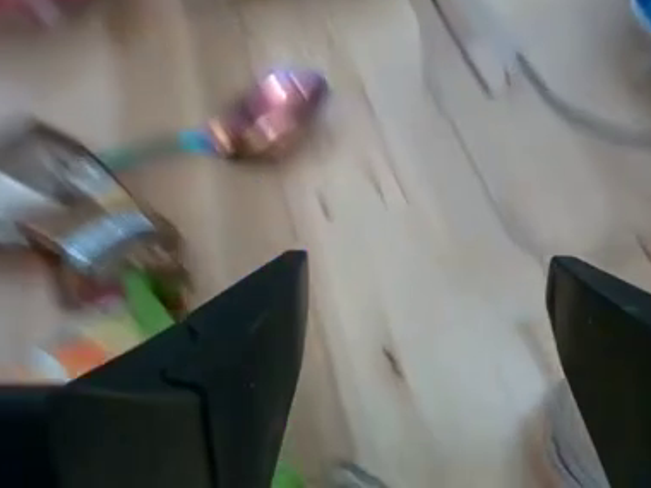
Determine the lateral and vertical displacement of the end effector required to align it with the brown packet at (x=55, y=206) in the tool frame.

Left 14.8 centimetres; down 3.7 centimetres.

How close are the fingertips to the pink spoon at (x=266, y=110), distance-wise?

Around 17.7 centimetres.

